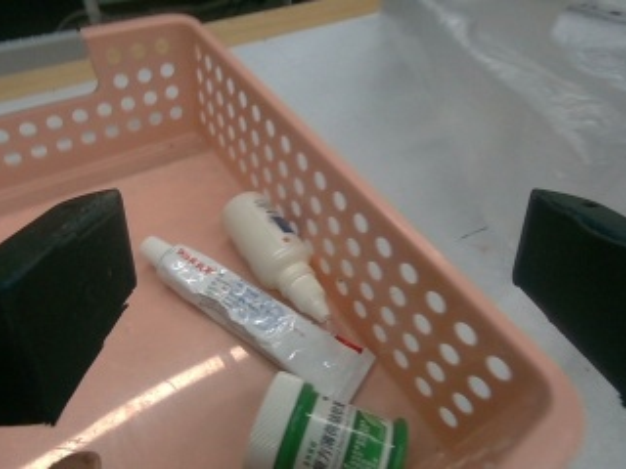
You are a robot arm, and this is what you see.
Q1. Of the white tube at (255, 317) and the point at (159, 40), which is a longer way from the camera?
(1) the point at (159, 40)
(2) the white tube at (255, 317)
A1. 1

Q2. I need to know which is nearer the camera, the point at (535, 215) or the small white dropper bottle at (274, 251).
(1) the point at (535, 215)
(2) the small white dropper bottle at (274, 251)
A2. 1

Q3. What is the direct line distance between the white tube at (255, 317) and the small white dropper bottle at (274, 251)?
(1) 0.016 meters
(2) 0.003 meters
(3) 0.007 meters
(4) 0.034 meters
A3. 4

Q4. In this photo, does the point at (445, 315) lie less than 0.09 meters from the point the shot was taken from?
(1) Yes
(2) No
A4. 2

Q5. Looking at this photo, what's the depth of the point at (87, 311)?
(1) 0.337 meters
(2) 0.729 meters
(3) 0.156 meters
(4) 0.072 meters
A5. 4

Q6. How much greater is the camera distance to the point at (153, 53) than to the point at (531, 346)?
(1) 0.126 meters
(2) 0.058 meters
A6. 1

